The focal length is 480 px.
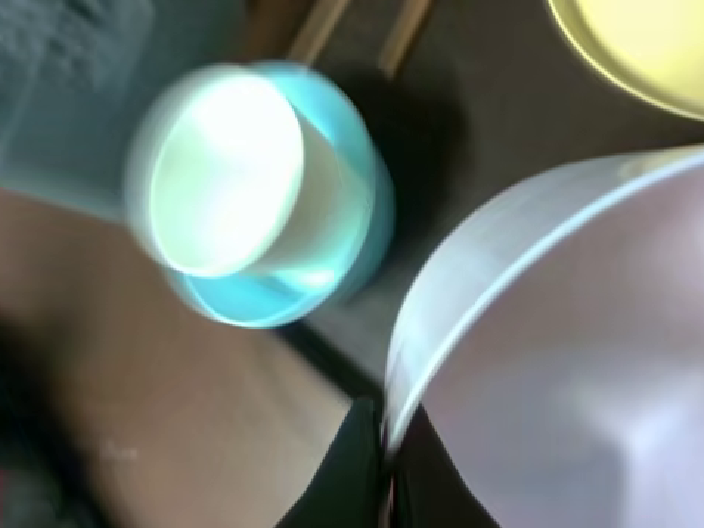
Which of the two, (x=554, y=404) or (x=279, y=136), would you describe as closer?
(x=554, y=404)

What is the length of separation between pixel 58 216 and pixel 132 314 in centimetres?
12.1

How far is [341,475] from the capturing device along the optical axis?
0.066 metres

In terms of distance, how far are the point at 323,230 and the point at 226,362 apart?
0.437 feet

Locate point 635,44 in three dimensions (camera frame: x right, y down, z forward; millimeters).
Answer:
(115, -89, 187)

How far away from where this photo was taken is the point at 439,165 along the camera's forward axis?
22.6 centimetres

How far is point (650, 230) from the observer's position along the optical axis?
11.2cm

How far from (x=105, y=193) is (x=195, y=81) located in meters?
0.091

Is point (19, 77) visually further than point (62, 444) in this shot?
No

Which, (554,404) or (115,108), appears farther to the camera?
(115,108)

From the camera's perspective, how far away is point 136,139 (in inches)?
11.93

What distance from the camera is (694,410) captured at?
4.95 inches

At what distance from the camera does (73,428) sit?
336 mm

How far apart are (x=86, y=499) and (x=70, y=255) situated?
169 millimetres

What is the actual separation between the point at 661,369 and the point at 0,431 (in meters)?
0.408

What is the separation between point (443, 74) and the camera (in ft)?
0.755

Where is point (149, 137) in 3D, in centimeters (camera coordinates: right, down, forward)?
(-12.8, -8.0, 31.0)

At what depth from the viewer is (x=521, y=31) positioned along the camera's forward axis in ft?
0.700

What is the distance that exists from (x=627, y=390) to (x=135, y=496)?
0.955ft

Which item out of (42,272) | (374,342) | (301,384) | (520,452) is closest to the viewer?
(520,452)

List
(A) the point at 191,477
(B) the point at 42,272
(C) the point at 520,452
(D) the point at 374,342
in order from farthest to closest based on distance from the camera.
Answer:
(B) the point at 42,272, (A) the point at 191,477, (D) the point at 374,342, (C) the point at 520,452

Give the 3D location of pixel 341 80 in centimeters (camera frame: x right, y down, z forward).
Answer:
(-0.5, -10.0, 26.0)

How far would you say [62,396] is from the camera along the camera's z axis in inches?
13.62
